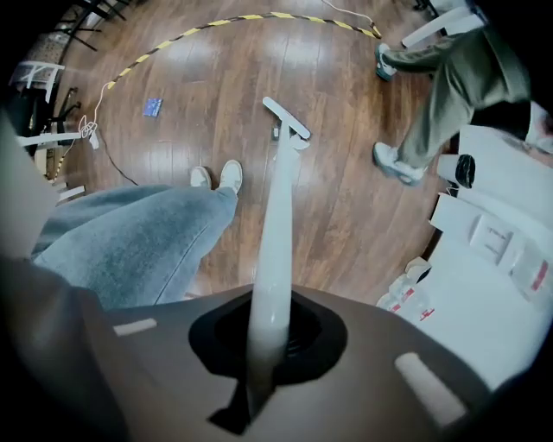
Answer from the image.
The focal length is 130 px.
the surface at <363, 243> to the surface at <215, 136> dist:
110 centimetres.
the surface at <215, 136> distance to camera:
53 centimetres.
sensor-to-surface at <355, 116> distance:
50 centimetres.
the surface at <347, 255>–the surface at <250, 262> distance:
68 centimetres.
